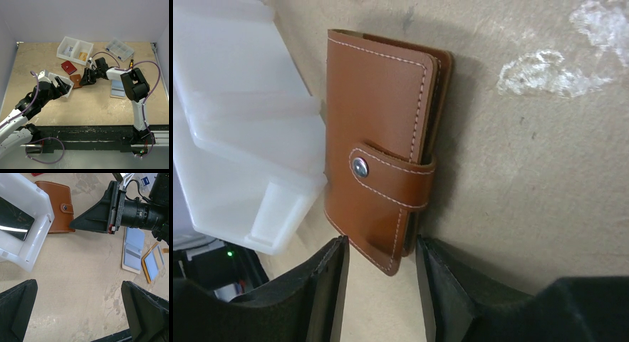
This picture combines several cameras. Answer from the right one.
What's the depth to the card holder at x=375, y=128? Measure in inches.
5.1 inches.
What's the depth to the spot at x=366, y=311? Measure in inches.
8.5 inches.
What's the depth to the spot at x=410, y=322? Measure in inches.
7.0 inches.
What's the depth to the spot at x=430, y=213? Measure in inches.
5.8 inches.
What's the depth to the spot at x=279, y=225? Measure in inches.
7.8 inches.
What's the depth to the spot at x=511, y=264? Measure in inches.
4.7 inches.
